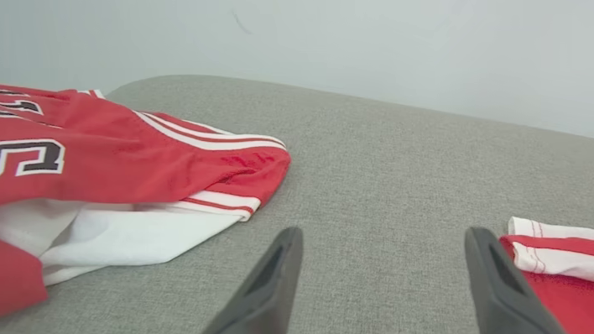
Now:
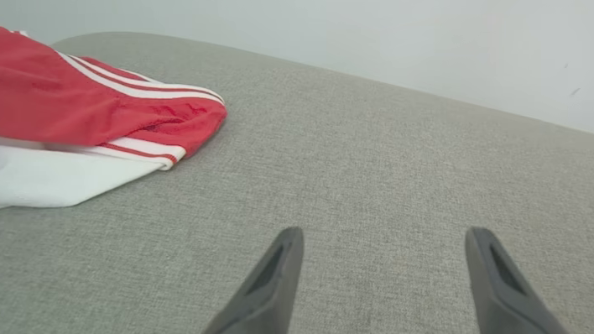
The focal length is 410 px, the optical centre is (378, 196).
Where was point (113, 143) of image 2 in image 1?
[193, 197]
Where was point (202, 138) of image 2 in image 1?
[273, 187]
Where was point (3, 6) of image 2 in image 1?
[56, 52]
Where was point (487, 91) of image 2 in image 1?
[522, 107]
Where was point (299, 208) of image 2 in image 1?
[370, 252]
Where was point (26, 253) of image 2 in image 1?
[131, 312]
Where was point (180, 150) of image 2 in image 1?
[256, 201]
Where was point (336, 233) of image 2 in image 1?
[407, 276]
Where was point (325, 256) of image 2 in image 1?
[400, 300]
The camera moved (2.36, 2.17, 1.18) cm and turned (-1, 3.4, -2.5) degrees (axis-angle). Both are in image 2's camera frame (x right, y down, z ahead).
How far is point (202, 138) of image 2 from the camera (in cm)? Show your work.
Same point in image 1: (273, 187)
Lens distortion: small
Without the rotation = (273, 187) rotated by (1, -3.4, 2.5) degrees = (247, 174)
Disparity in x = 247 - 202 = 45 px
Pixels from centre = 247 - 378 = -131 px
Depth = (focal length · move right - pixels from centre · move ahead) / disparity = (410 · 2.36 - (-131) · 1.18) / 45 = (967.6 - (-154.58)) / 45 = 1122.18 / 45 = 24.9 cm
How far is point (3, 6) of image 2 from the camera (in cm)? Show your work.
Same point in image 1: (56, 52)
Lens distortion: too large to triangulate
Estimated depth ≈ 55.8 cm
